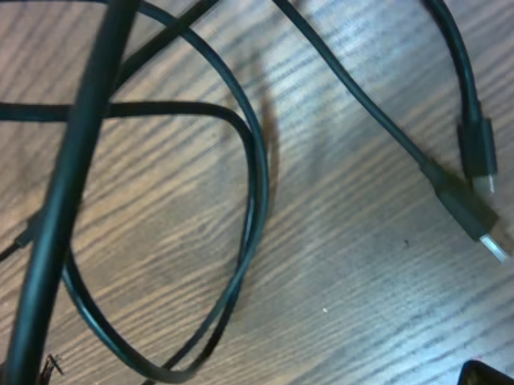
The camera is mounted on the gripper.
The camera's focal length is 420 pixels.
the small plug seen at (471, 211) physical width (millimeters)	14
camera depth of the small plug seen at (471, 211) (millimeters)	169
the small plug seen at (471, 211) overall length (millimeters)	54
